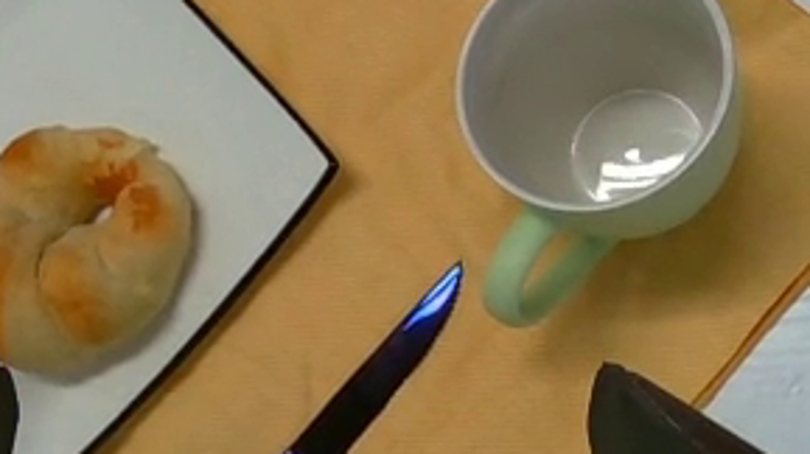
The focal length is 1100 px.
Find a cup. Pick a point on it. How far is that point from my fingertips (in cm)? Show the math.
Where the fingertips would meet: at (299, 394), depth ≈ 14.9 cm
Cup: at (598, 71), depth ≈ 39.1 cm
Ahead = object depth - fingertip depth = 39.1 - 14.9 = 24.2 cm
Right of the fingertips ≈ 9.6 cm
Down from the fingertips ≈ -8.8 cm
Straight-line distance = sqrt(ahead^2 + right^2 + down^2) = sqrt(24.2^2 + 9.6^2 + (-8.8)^2) = 27.5 cm
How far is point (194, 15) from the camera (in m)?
0.484
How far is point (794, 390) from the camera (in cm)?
38.1
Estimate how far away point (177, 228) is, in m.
0.457
